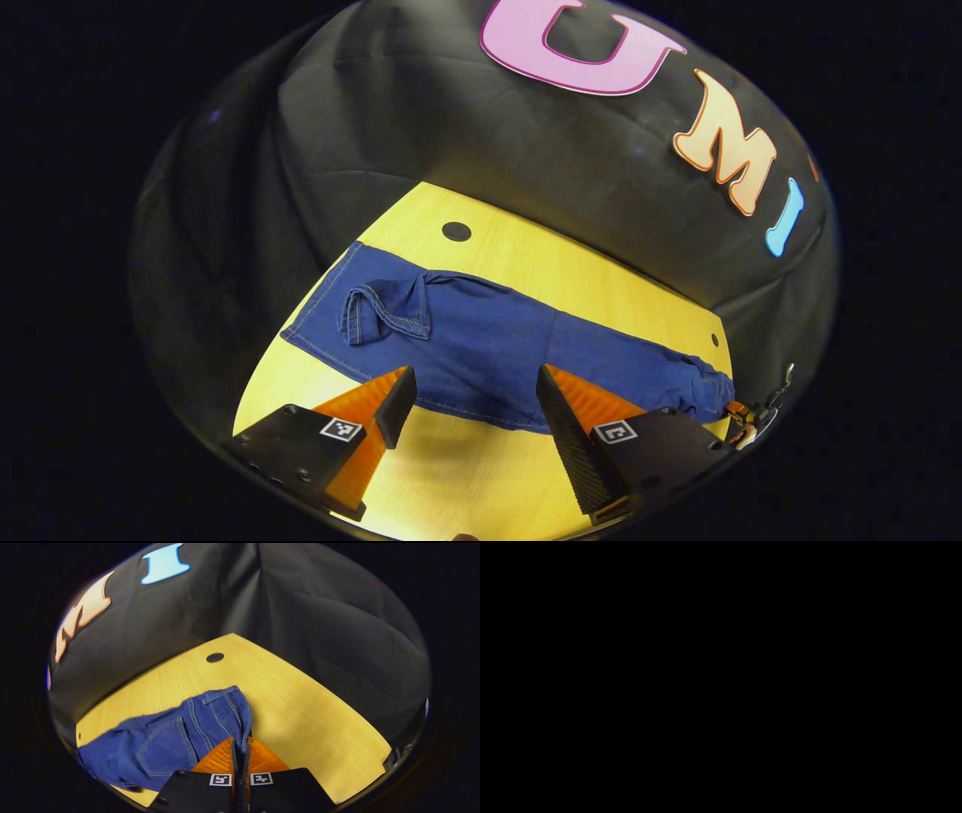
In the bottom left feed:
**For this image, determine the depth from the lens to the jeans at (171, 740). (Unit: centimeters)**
About 16.7 cm.

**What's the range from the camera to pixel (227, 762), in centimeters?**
About 8.2 cm.

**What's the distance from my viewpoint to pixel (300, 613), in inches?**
Its depth is about 18.0 in.

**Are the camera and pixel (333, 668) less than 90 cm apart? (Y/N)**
Y

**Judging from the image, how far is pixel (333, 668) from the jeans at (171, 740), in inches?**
Approximately 25.8 in.

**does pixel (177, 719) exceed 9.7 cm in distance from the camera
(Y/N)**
Y

